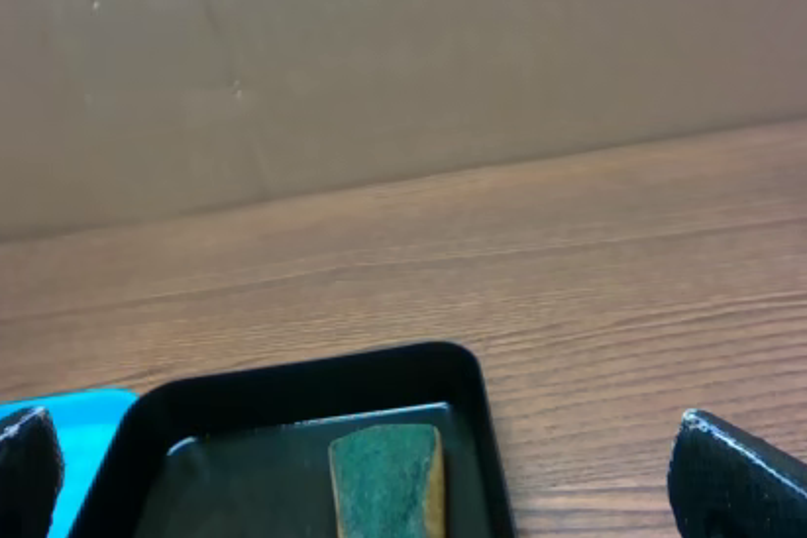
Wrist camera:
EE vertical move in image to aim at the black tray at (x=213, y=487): Down
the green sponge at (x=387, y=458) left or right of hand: Right
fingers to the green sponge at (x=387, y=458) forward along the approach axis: 14.0 centimetres
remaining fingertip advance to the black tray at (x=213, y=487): 16.5 centimetres
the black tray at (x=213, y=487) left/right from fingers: 7.7 centimetres to the left
